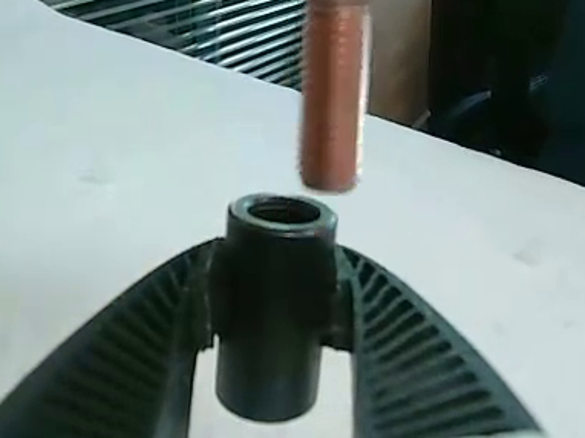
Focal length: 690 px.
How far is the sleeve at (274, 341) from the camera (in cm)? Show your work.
Actual size ≈ 4.3 cm
Edges: (274, 195), (274, 421)
Size in pixels = 421 − 195 = 226 px
Distance = focal length × actual size ÷ size in pixels = 690 × 4.3 ÷ 226 = 13.1 cm
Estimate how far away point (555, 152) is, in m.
0.67
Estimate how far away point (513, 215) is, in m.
0.42
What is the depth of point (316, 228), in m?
0.12
